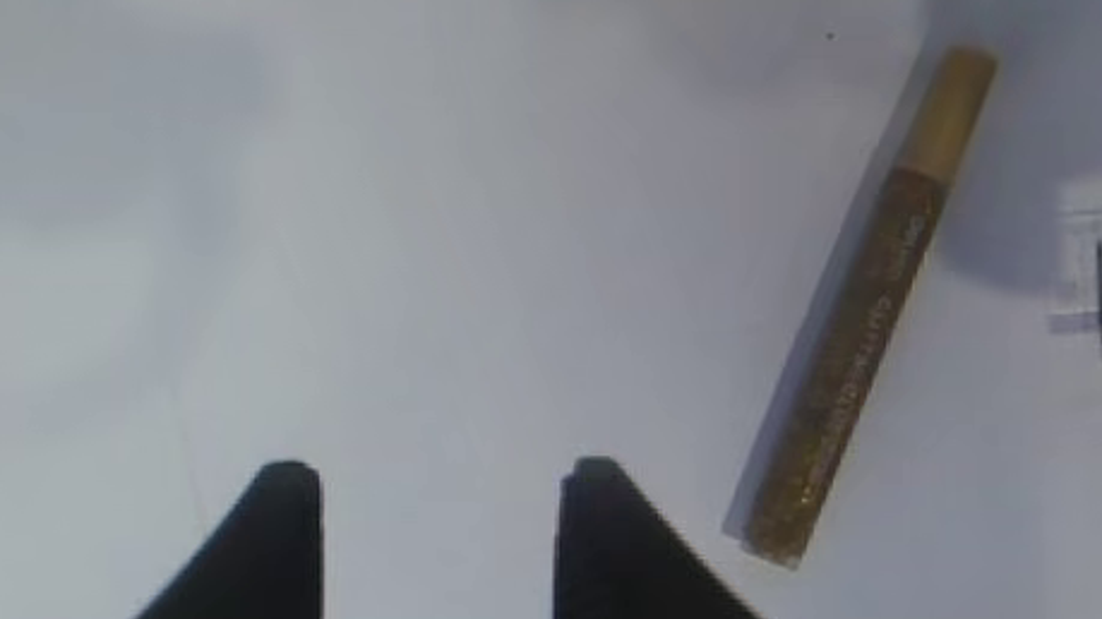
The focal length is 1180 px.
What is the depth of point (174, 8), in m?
0.27
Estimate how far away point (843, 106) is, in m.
0.29
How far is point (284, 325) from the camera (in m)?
0.28
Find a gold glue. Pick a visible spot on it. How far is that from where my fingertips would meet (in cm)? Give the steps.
Where the fingertips would meet: at (439, 542), depth: about 12.0 cm
Gold glue: at (863, 308), depth: about 28.0 cm
Ahead = object depth - fingertip depth = 28.0 - 12.0 = 16.0 cm
Right of the fingertips: about 10.3 cm
Down from the fingertips: about -1.4 cm
Distance = sqrt(ahead^2 + right^2 + down^2) = sqrt(16.0^2 + 10.3^2 + (-1.4)^2) = 19.1 cm
